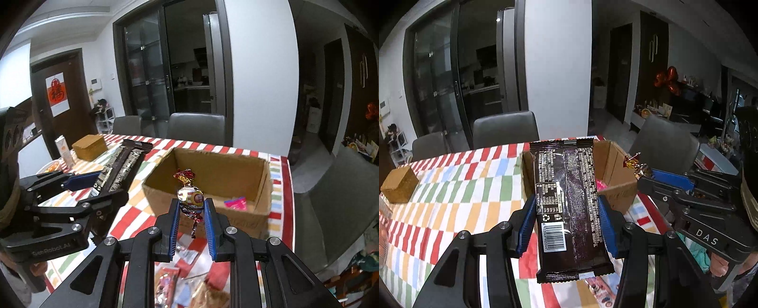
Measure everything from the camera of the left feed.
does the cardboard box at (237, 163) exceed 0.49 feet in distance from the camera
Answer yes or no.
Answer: yes
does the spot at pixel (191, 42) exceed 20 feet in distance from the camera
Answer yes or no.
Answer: no
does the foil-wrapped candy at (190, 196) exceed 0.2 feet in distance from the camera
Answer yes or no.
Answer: yes
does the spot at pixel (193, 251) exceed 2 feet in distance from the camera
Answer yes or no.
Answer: no
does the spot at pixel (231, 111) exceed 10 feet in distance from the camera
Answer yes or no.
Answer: no
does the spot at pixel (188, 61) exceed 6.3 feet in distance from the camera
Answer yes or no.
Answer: yes
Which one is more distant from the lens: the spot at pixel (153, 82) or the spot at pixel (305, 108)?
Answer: That's the spot at pixel (305, 108).
